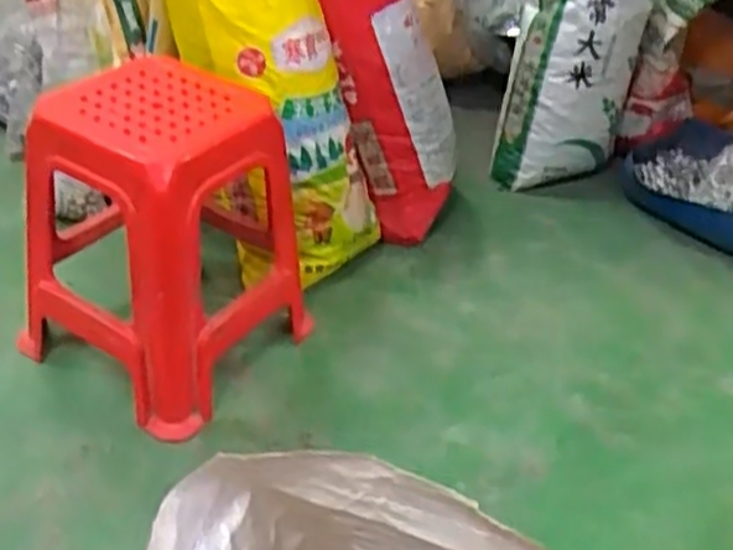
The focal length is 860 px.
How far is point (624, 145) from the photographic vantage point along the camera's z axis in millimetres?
2335

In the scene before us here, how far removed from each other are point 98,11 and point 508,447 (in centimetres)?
145.5

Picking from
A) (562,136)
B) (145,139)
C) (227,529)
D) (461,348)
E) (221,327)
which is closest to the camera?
(227,529)

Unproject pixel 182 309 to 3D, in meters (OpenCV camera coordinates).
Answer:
(-0.292, 0.054, 1.365)

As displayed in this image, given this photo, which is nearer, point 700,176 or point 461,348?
point 461,348

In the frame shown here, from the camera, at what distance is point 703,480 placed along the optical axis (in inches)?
58.72

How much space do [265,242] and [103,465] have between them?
584 millimetres

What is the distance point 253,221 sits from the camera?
1.78 meters

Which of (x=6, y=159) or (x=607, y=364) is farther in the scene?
(x=6, y=159)

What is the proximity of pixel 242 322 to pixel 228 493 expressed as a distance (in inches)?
39.67

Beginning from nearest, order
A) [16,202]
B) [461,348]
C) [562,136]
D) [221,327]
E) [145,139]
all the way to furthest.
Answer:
[145,139], [221,327], [461,348], [16,202], [562,136]

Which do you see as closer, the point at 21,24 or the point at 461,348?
the point at 461,348

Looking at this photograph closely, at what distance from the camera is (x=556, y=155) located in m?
2.25

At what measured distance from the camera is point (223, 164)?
52.11 inches

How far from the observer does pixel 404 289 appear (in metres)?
1.89

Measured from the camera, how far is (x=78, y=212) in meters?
1.93

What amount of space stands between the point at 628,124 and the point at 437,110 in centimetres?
59.3

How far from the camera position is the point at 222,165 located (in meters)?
1.32

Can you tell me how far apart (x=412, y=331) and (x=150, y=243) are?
685 millimetres

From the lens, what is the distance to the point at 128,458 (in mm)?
1417

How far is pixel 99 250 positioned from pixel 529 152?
3.667 feet

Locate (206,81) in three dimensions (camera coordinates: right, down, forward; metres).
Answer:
(-0.278, -0.335, 1.489)

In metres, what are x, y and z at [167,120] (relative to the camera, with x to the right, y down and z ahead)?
(-0.320, -0.249, 1.387)
